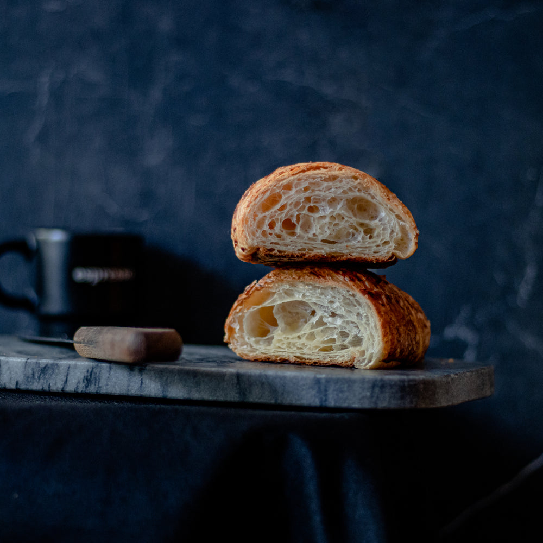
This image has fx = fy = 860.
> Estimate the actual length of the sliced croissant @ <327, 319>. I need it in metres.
0.092 m
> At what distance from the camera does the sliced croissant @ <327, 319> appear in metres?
0.393 m
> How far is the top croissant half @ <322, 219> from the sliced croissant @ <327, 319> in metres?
0.046 m
